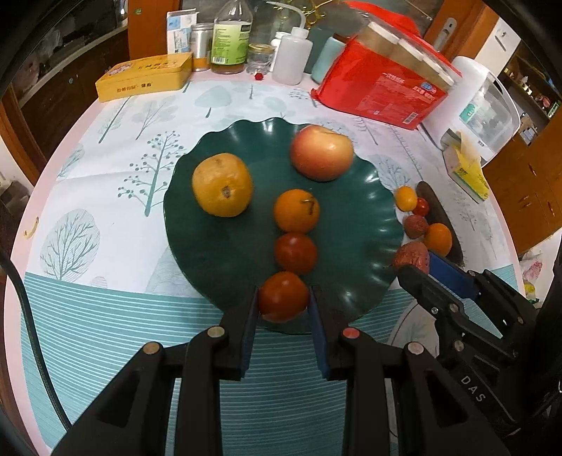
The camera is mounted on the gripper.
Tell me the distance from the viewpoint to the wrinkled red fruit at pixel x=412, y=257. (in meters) 0.134 m
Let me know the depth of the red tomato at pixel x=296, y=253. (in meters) 0.168 m
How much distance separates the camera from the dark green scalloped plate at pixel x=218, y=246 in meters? 0.179 m
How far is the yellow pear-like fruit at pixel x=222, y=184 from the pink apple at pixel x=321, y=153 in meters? 0.101 m
